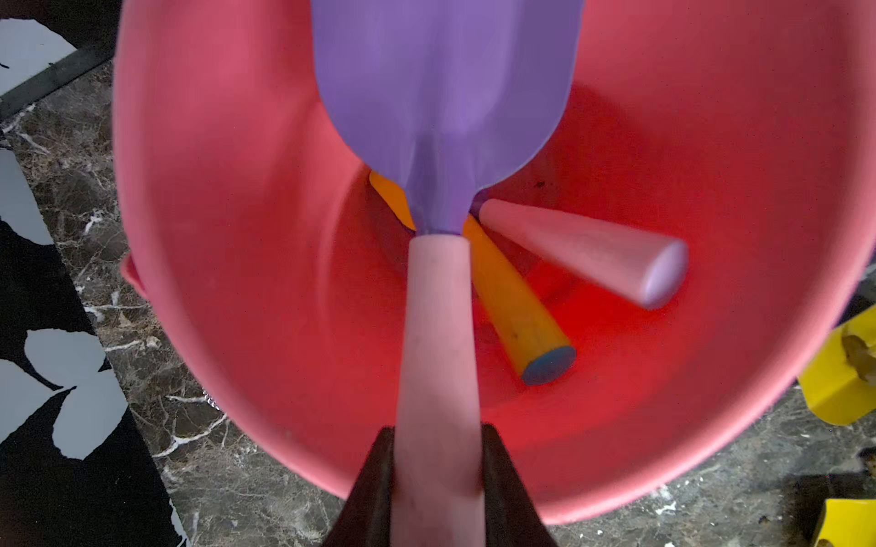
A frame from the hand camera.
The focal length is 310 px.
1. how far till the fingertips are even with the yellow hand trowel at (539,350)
Around 0.029 m
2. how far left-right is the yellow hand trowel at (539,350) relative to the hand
0.042 m right
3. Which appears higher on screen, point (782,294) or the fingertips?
Point (782,294)
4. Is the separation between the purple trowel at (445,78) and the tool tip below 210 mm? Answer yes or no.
Yes
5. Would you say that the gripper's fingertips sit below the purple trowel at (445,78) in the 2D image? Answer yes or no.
Yes
